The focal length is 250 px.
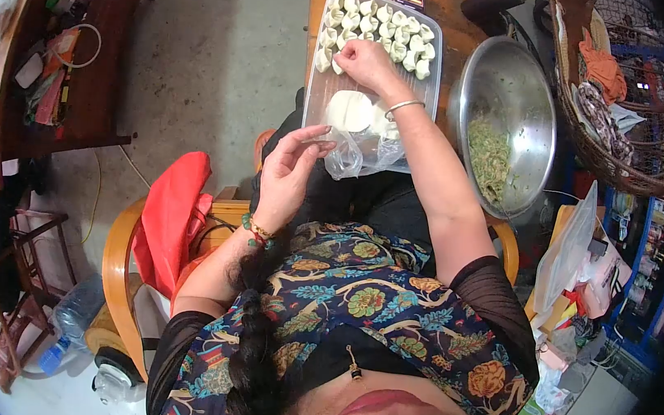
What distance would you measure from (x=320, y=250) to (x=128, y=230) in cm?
42.9

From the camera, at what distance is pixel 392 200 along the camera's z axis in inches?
24.57

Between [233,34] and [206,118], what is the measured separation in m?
0.362

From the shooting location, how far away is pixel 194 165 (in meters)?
0.564

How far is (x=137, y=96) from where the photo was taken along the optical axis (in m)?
0.718

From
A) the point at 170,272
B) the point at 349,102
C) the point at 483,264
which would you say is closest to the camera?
the point at 483,264

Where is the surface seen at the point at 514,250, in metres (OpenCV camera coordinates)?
(0.575, 0.145, 0.635)

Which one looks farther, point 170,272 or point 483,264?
point 170,272

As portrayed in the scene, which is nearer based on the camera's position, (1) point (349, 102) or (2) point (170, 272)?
(1) point (349, 102)

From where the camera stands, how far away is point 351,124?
42.3cm

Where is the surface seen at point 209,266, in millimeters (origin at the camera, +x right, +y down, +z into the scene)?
(-179, 90, 333)

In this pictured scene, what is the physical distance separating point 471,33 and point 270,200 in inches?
25.55

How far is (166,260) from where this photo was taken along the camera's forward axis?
465 mm

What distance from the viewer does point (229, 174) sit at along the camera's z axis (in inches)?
36.04

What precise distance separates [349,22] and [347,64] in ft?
0.381

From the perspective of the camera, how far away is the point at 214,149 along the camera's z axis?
0.875 metres

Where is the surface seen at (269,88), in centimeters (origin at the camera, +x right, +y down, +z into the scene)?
(-23.5, -45.3, 86.1)

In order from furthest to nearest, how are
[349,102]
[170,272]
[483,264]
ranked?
[170,272], [349,102], [483,264]

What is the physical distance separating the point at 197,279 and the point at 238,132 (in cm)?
68.6

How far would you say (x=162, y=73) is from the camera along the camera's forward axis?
2.365ft

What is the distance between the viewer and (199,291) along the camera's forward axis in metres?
0.325

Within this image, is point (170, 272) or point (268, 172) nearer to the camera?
point (268, 172)

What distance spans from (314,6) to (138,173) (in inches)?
36.52
